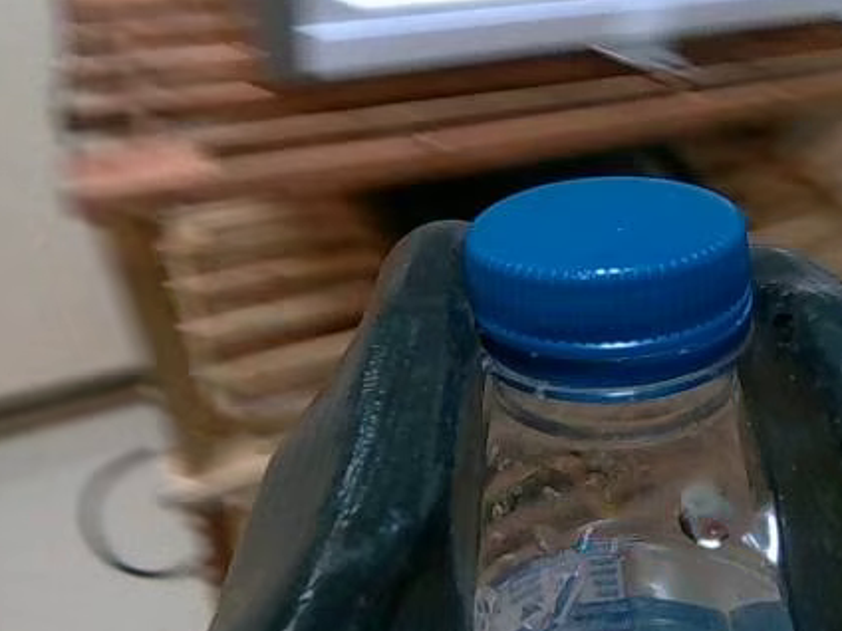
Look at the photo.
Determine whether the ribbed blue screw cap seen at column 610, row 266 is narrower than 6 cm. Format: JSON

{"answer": true}

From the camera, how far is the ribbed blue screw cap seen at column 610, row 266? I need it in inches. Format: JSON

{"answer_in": 2.8}

